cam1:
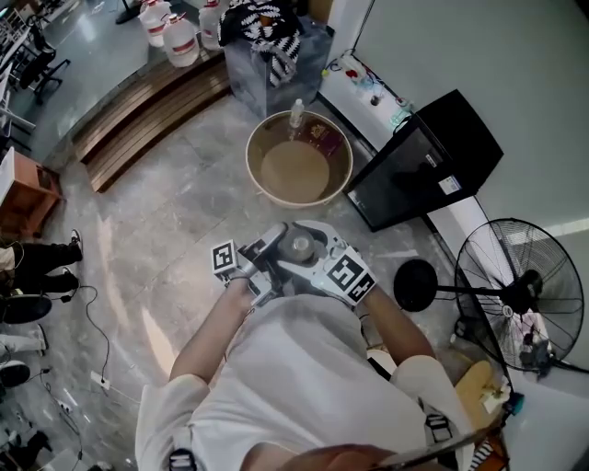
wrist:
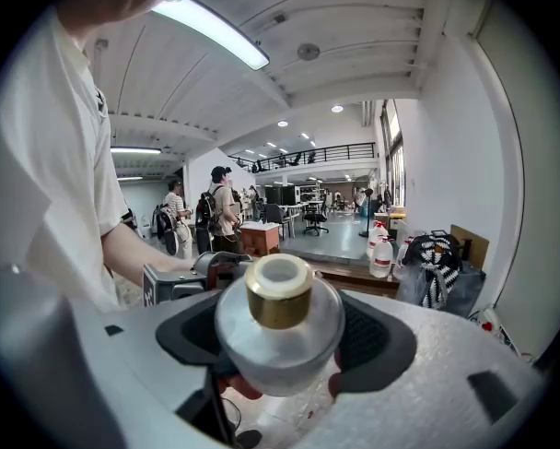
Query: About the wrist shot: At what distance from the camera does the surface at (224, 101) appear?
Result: about 1.7 metres
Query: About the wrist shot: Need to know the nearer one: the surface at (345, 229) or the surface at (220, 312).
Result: the surface at (220, 312)
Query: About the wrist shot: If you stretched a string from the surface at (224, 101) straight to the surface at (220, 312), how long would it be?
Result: about 2.8 metres
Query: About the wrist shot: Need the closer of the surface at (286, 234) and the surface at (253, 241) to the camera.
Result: the surface at (253, 241)
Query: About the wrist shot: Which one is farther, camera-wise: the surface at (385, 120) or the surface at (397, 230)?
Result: the surface at (385, 120)
